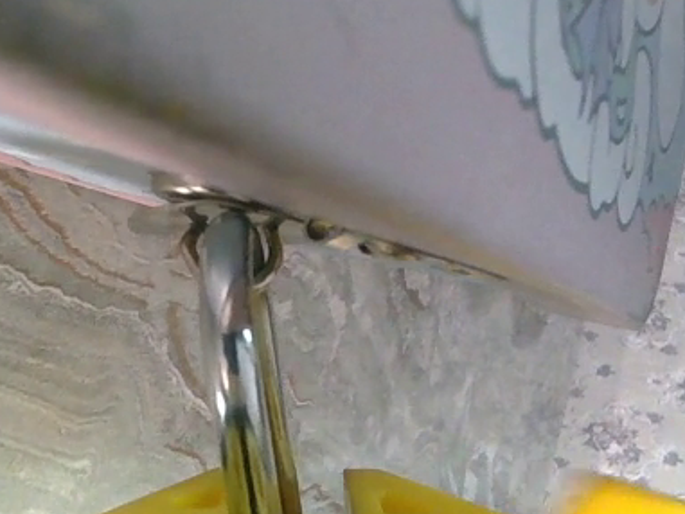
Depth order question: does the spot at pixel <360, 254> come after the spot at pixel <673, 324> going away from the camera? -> no
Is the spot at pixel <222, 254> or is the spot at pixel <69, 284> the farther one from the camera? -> the spot at pixel <69, 284>
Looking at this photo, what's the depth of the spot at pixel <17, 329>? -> 0.104 metres
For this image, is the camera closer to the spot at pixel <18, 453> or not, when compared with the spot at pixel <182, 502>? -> no
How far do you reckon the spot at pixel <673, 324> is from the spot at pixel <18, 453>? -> 0.625 metres
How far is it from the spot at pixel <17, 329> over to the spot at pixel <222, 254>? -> 0.059 metres
